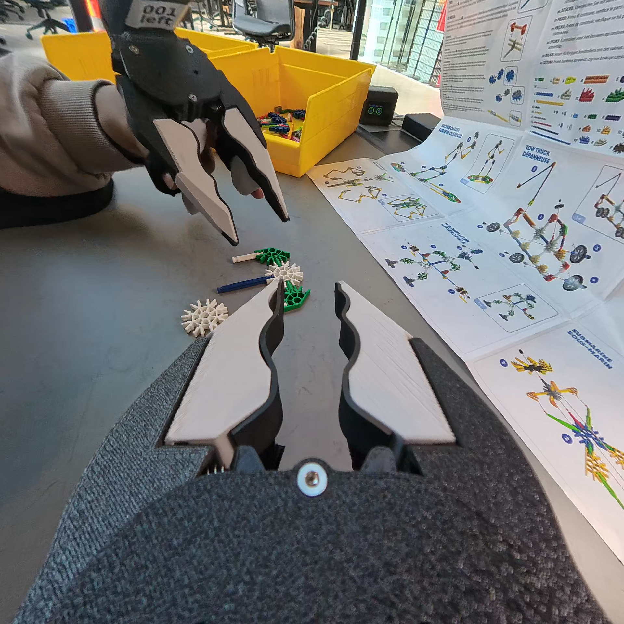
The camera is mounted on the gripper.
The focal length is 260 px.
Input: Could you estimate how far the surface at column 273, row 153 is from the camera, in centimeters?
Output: 37.7
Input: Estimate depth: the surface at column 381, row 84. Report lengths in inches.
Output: 151.2
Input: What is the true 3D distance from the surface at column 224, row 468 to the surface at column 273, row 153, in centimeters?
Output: 41.2
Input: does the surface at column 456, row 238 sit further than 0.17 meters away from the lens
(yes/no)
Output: yes
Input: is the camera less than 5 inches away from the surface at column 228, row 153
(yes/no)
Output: no
